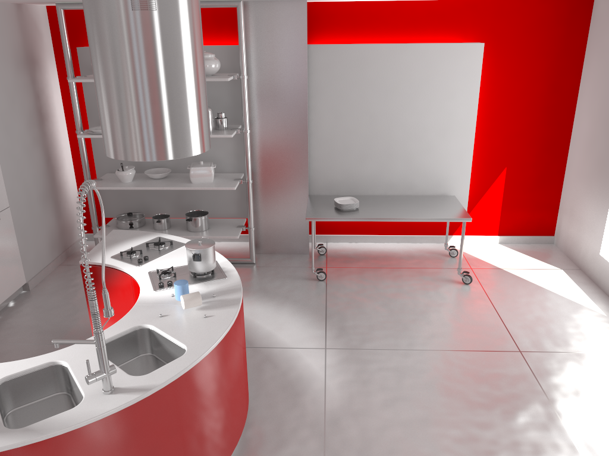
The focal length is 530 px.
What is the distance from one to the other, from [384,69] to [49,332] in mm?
3878

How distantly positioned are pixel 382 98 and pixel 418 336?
241cm

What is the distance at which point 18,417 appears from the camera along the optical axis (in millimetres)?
2420

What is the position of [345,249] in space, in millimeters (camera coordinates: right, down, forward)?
(461, 246, 5973)

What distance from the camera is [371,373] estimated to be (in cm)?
384

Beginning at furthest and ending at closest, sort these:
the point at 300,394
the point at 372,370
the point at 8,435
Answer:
1. the point at 372,370
2. the point at 300,394
3. the point at 8,435

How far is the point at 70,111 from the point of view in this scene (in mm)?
5777

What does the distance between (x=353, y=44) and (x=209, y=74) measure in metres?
1.45

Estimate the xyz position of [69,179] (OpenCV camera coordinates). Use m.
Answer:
(-2.63, -0.54, 5.92)

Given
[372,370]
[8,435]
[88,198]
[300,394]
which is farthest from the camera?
[88,198]

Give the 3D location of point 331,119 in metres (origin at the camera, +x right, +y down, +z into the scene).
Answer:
(0.28, -1.11, 5.39)

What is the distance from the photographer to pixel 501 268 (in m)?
5.46

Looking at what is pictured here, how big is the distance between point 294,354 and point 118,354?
1612 millimetres

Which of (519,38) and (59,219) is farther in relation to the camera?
(59,219)

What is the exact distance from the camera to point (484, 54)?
5.38 meters

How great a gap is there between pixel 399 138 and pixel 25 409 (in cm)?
414

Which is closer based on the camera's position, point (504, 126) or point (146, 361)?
point (146, 361)

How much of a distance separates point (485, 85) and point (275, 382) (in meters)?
3.75

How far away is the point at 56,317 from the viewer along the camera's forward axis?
4624 mm

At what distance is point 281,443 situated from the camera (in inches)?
126

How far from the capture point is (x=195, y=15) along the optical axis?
2961mm

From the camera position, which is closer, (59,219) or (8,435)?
(8,435)

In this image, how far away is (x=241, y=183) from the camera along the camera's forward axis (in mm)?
5318
